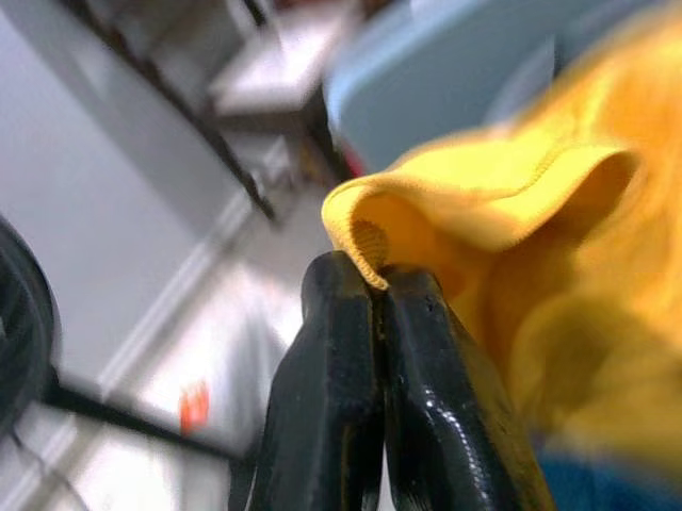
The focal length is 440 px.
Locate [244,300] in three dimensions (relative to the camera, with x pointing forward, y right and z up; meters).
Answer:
(1.135, -0.265, -0.107)

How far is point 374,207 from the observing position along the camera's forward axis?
0.277 feet

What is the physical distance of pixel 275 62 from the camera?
88.1cm

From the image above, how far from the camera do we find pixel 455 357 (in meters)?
0.06

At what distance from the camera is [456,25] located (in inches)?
11.46

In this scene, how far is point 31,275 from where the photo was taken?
0.31m

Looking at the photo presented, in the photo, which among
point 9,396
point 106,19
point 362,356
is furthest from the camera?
point 106,19

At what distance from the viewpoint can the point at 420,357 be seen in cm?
6.2

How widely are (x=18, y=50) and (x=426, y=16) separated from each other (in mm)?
913

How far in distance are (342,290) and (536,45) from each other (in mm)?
326

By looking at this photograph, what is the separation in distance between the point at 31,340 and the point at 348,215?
1.093 feet

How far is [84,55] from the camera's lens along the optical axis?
882 mm

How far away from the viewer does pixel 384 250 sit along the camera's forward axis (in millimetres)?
84

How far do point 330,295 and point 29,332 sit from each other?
33.5 cm

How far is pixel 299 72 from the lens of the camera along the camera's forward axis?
2.676 ft

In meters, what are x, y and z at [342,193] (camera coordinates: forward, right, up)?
(0.084, 0.000, 0.013)

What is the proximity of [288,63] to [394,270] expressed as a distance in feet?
2.90

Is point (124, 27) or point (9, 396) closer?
point (9, 396)

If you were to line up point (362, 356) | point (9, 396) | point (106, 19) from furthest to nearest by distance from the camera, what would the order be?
point (106, 19) > point (9, 396) > point (362, 356)

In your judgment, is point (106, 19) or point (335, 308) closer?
point (335, 308)

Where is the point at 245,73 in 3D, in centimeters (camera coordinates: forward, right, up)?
(90.7, -21.2, 40.1)

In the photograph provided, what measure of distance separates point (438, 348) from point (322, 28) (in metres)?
0.96

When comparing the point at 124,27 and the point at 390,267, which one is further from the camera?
the point at 124,27
